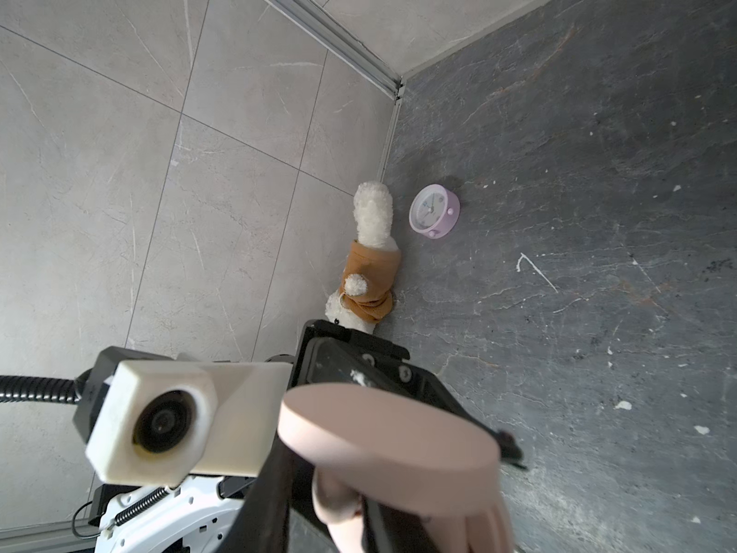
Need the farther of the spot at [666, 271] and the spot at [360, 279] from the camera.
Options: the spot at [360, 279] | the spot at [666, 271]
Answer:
the spot at [360, 279]
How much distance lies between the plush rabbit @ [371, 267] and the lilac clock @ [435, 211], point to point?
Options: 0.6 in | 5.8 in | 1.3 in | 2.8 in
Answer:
5.8 in
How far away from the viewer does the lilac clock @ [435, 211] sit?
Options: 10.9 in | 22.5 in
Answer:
22.5 in
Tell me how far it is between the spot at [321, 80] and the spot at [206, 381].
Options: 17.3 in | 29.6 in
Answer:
29.6 in
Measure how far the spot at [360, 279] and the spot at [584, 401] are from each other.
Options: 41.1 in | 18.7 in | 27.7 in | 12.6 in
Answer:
12.6 in
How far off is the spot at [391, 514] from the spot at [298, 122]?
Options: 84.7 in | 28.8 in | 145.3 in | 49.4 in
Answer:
28.8 in
